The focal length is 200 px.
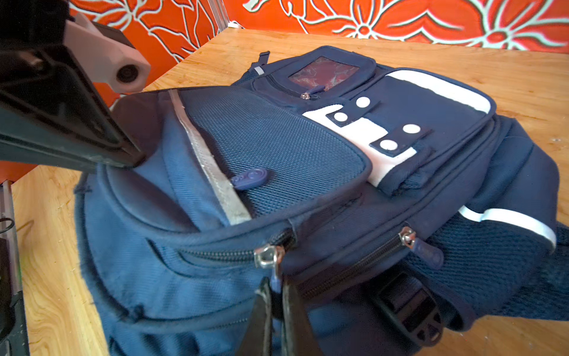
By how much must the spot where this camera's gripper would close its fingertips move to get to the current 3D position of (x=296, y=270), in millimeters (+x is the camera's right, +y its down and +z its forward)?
(11, -3, 9)

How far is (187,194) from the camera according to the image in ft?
0.389

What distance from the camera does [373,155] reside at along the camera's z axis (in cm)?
16.6

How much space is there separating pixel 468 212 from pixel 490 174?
5.0cm

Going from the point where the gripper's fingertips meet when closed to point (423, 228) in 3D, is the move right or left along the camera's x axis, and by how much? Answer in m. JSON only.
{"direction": "right", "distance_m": 0.105}

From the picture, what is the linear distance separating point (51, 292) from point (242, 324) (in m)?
0.348

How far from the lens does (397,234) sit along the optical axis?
0.131 meters

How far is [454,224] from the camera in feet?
0.509

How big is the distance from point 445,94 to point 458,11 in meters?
0.252

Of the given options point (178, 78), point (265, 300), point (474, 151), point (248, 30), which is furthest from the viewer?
point (248, 30)

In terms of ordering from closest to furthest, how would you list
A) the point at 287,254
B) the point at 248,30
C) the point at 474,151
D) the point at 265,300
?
the point at 265,300 < the point at 287,254 < the point at 474,151 < the point at 248,30

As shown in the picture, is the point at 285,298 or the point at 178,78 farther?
the point at 178,78

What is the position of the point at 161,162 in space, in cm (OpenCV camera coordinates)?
(-8.2, -0.6, 13.9)

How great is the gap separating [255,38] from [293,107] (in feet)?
1.583

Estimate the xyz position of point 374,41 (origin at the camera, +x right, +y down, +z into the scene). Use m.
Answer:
(0.209, -0.264, 0.429)

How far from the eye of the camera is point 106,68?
0.500 ft

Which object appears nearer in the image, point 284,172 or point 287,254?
point 287,254

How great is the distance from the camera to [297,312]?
0.227 feet

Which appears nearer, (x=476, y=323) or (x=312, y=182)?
(x=312, y=182)

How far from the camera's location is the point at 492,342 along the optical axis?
0.151m

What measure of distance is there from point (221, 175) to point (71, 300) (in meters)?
0.307

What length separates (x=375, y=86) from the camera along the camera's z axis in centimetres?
25.8

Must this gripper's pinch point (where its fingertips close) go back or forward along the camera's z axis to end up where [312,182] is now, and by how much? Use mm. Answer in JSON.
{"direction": "forward", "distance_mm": 32}

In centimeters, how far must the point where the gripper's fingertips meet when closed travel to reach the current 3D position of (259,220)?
2.9

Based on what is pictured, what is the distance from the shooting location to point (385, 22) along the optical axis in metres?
0.428

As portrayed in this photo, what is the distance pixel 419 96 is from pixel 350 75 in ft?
0.286

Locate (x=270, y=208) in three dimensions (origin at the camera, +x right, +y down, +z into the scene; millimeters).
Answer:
(-4, 19, 110)
